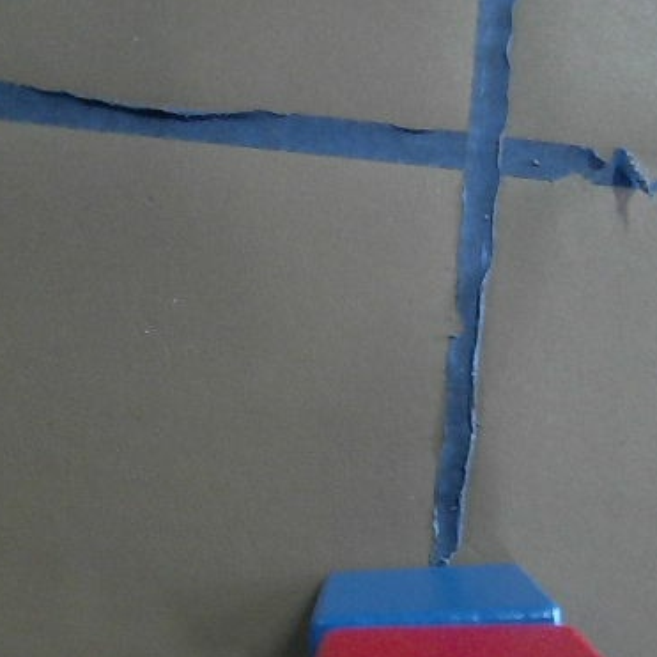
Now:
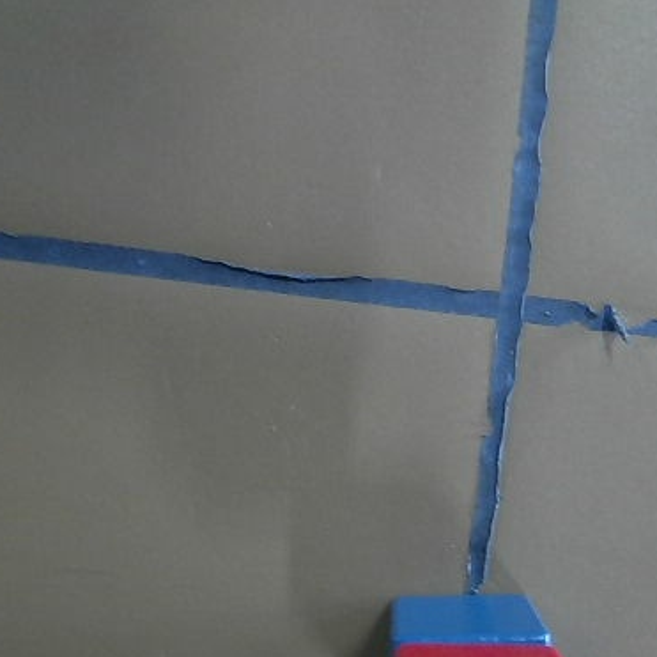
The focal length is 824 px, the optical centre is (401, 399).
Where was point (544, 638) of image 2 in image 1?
[552, 615]
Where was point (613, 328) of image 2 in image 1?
[629, 182]
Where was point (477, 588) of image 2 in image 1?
[448, 557]
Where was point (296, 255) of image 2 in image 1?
[176, 83]
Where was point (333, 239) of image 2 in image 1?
[229, 60]
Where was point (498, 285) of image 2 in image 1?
[465, 123]
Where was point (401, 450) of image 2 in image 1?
[333, 360]
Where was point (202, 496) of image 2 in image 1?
[43, 432]
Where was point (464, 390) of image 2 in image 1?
[422, 272]
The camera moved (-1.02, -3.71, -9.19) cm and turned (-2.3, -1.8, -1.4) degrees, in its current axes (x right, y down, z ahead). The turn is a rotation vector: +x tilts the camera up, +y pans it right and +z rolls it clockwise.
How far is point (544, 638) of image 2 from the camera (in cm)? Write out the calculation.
Match in image 1: (552, 615)
Lens distortion: small
With the camera's turn undone = (552, 615) rotated by (2.3, 1.8, 1.4) degrees = (572, 585)
Parallax in y = 585 - 638 = -53 px
Pixels from centre = 585 - 399 = 186 px
Depth = (focal length × move down - pixels from centre × move ahead) / parallax = (824 × (-3.71) - 186 × (-9.19)) / (-53) = (-3057.04 - (-1709.34)) / (-53) = -1347.7 / (-53) = 25.4 cm
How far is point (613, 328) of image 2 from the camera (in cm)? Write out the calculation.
Match in image 1: (629, 182)
Lens distortion: small
With the camera's turn undone = (629, 182) rotated by (2.3, 1.8, 1.4) degrees = (666, 150)
Parallax in y = 150 - 328 = -178 px
Pixels from centre = 150 - 399 = -249 px
Depth = (focal length × move down - pixels from centre × move ahead) / parallax = (824 × (-3.71) - (-249) × (-9.19)) / (-178) = (-3057.04 - 2288.31) / (-178) = -5345.35 / (-178) = 30.0 cm
